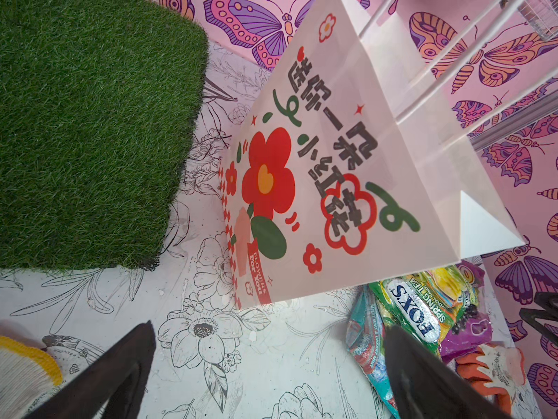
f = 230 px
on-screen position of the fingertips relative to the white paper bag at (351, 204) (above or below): Below
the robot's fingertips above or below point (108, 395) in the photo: Above
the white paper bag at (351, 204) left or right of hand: Right
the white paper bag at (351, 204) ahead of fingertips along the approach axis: 7.9 cm
